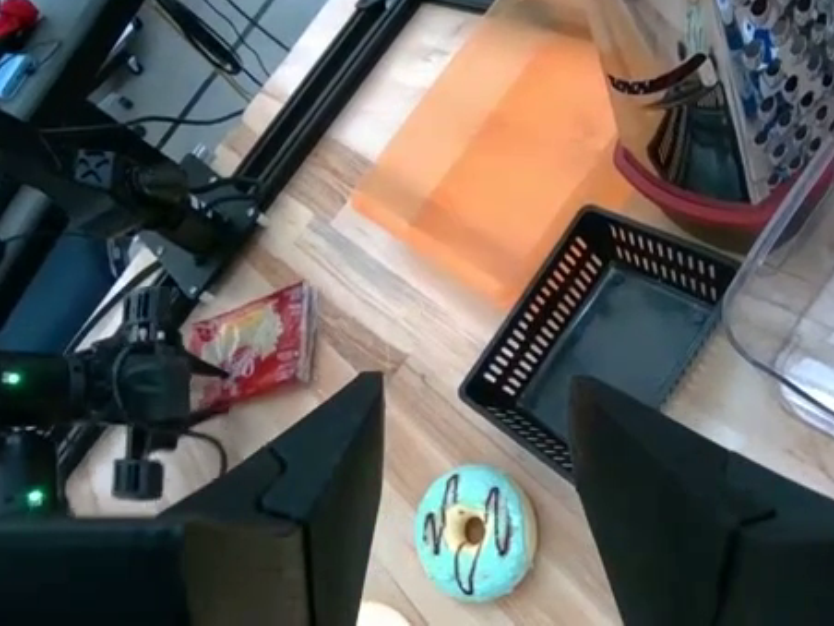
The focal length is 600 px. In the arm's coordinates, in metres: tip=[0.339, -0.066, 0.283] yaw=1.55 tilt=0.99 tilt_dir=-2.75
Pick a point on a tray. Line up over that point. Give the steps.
Tray: pixel (611, 320)
Where the gripper would land: (725, 555)
Offset right in the image ≈ -0.039 m
Offset up in the image ≈ 0.154 m
Image right, in the arm's axes = (cos(yaw), sin(yaw)) = (cos(1.55), sin(1.55)) = (0.021, 1.000)
Image up, in the arm's axes = (-sin(yaw), cos(yaw)) = (-1.000, 0.021)
Move = offset right × image right + offset up × image up = -0.039 × (0.021, 1.000) + 0.154 × (-1.000, 0.021) = (-0.155, -0.036) m
Target = tip + move = (0.339, -0.066) + (-0.155, -0.036) = (0.184, -0.102) m
Distance to move = √((-0.155)² + (-0.036)²) = 0.159 m
Lined up before the move (within 0.02 m)? 0.159 ≥ 0.02, so no
